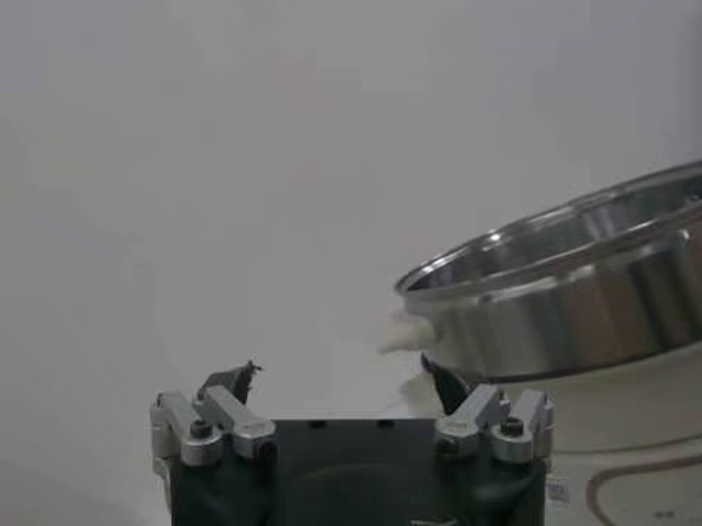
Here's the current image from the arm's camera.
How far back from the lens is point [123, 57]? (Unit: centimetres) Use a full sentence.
Along the camera's viewing axis, point [123, 57] is 63.8 cm out.

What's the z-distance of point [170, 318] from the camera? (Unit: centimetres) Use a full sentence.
The distance from the camera to point [170, 318] is 65.8 cm.

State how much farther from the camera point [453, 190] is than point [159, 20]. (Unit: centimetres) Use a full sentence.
Measured from the camera, point [453, 190] sits behind point [159, 20] by 12.3 cm.

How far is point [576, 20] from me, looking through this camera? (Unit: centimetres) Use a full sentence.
The image puts point [576, 20] at a depth of 84.5 cm.

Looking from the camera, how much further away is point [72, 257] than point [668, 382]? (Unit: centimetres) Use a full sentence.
Subtracting the depth of point [668, 382] from that of point [72, 257] gives 33.8 cm.

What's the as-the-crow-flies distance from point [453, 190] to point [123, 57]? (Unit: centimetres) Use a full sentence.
The distance separating point [453, 190] and point [123, 57] is roughly 53.3 cm.

